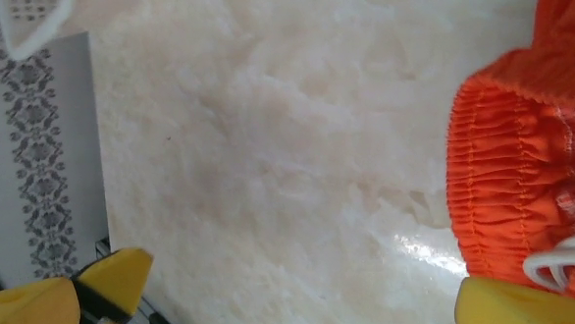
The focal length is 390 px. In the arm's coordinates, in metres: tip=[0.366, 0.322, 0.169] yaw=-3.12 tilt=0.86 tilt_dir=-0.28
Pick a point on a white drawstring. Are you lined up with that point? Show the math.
White drawstring: at (564, 255)
Going straight down, the gripper lands at: (459, 193)
Error right in the image ≈ 0.041 m
Error up in the image ≈ -0.012 m
Image right, in the arm's axes = (cos(yaw), sin(yaw)) = (cos(-3.12), sin(-3.12)) = (-1.000, -0.022)
Image up, in the arm's axes = (-sin(yaw), cos(yaw)) = (0.022, -1.000)
Move = error right · image right + error up · image up = 0.041 · (-1.000, -0.022) + (-0.012) · (0.022, -1.000) = (-0.041, 0.011) m
Goal = tip + move = (0.366, 0.322) + (-0.041, 0.011) = (0.325, 0.333) m
Length of the move = √((-0.041)² + 0.011²) = 0.042 m
Lined up (within 0.02 m)? 0.042 ≥ 0.02, so no
